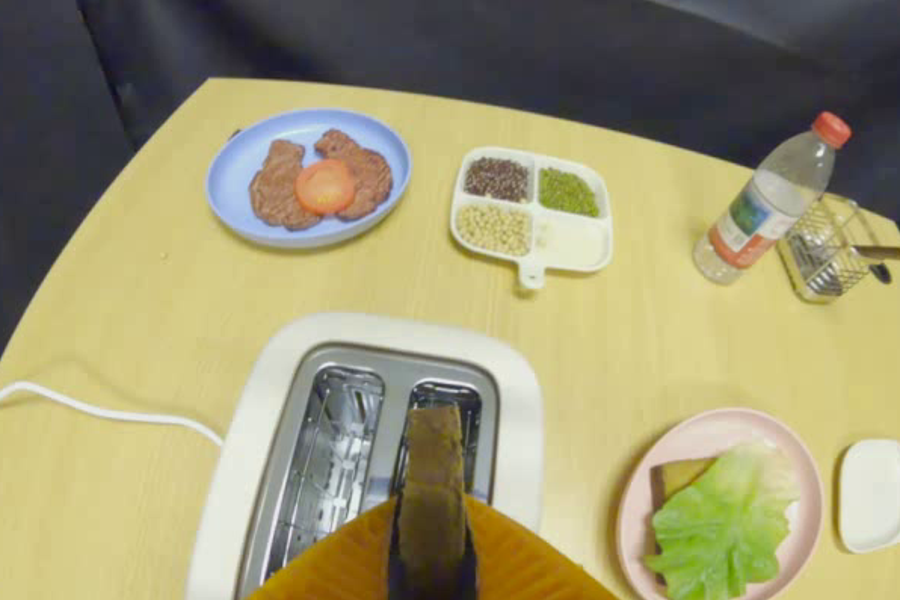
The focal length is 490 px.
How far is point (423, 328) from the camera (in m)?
0.200
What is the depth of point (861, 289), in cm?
49.2
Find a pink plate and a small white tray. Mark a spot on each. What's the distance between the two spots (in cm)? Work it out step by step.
Pink plate: at (702, 437), depth ≈ 33.1 cm
Small white tray: at (568, 236), depth ≈ 45.1 cm
Gap in the image plane ≈ 21.0 cm
Depth gap = 45.1 - 33.1 = 12.0 cm
Total distance = sqrt(gap in the image plane^2 + depth gap^2) = sqrt(21.0^2 + 12.0^2) = 24.2 cm
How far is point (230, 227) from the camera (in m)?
0.421
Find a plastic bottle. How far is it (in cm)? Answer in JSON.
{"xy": [796, 168], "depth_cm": 32.9}
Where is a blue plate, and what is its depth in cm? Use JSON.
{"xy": [299, 127], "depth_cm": 48.9}
